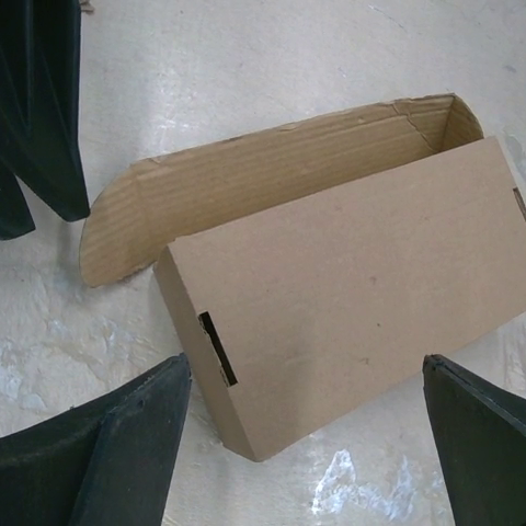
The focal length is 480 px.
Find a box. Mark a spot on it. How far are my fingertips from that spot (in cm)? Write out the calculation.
Where the fingertips would meet: pixel (307, 354), depth ~ 14.8 cm
Box: pixel (351, 282), depth ~ 20.7 cm
Ahead = object depth - fingertip depth = 20.7 - 14.8 = 5.9 cm
Right of the fingertips ~ 1.8 cm
Down from the fingertips ~ -2.1 cm
Straight-line distance = sqrt(ahead**2 + right**2 + down**2) = sqrt(5.9**2 + 1.8**2 + (-2.1)**2) = 6.5 cm
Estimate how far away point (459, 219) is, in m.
0.235
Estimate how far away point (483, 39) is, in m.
0.335
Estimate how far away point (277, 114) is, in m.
0.266
